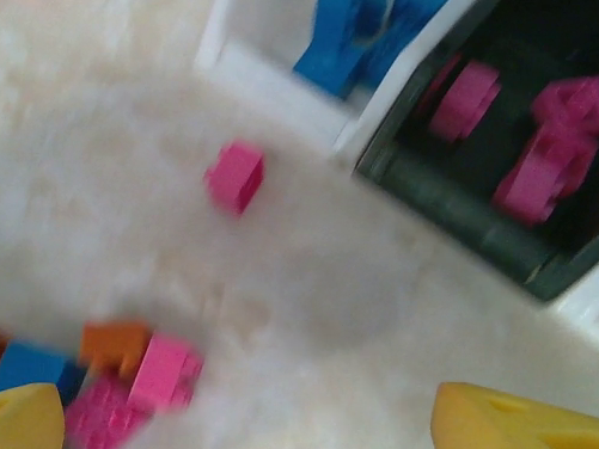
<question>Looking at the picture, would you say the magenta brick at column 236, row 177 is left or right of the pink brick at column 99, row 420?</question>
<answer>right</answer>
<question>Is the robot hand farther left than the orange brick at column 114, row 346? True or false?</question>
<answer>false</answer>
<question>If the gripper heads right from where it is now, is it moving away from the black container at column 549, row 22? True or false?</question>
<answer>false</answer>
